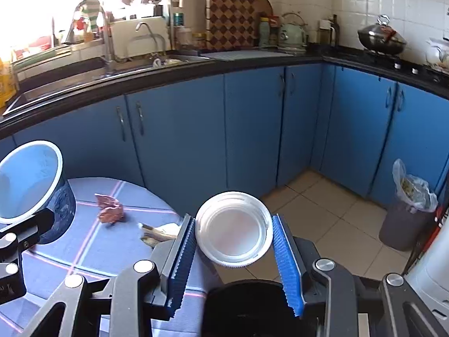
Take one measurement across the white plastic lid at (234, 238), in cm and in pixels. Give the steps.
True span ≈ 4.1 cm
Endpoints: (233, 191), (235, 268)
Span in pixels = sqrt((235 - 233)^2 + (268 - 191)^2) = 77 px
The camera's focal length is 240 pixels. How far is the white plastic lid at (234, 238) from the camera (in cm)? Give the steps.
Distance = focal length * true span / span in pixels = 240 * 4.1 / 77 = 12.8 cm
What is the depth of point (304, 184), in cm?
147.4
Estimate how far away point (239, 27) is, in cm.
122.2
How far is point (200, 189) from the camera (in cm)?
101.1
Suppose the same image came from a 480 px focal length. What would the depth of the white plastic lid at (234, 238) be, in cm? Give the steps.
Distance = focal length * true span / span in pixels = 480 * 4.1 / 77 = 25.6 cm
